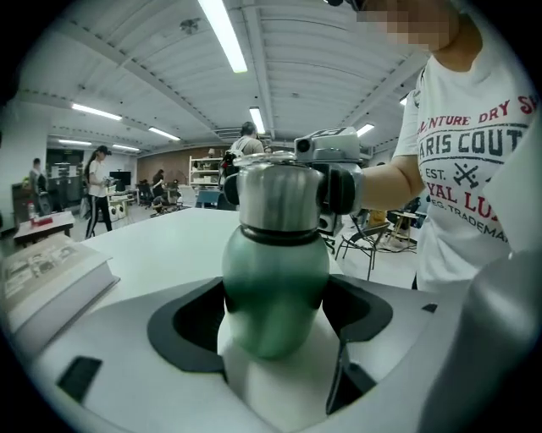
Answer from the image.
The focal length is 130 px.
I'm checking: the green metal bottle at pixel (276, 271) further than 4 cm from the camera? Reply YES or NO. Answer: YES.
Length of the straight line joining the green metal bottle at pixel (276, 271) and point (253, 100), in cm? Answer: 344.3 cm.
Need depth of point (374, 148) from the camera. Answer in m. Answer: 3.750 m.
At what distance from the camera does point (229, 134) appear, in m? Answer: 3.827 m.
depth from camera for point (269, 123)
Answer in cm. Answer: 299.4 cm.
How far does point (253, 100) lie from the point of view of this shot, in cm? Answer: 226.2 cm.
